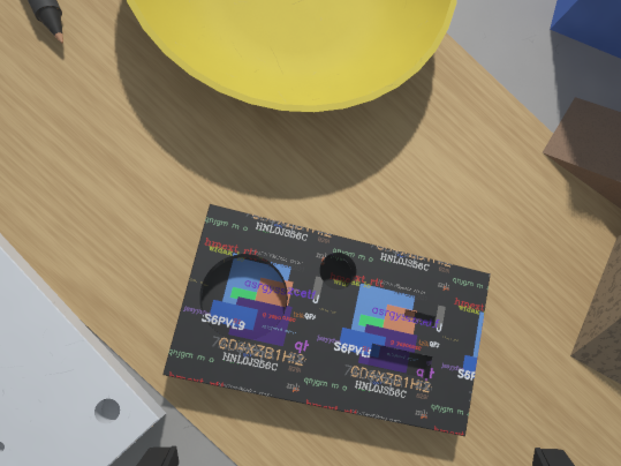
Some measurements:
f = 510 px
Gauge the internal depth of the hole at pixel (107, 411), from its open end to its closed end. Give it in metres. About 0.010 metres.
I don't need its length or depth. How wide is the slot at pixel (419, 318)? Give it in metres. About 0.005 metres.
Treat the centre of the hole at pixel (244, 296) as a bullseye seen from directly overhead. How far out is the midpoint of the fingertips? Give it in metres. About 0.062 metres.
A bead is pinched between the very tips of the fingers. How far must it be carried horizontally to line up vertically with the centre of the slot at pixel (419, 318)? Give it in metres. About 0.062 metres.
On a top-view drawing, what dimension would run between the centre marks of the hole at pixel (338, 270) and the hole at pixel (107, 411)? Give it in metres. About 0.111 metres.
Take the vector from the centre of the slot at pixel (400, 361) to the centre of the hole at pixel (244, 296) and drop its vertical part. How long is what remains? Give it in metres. About 0.076 metres.
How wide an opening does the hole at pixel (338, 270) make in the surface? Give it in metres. About 0.017 metres.
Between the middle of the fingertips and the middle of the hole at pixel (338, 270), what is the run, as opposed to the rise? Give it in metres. About 0.065 metres.
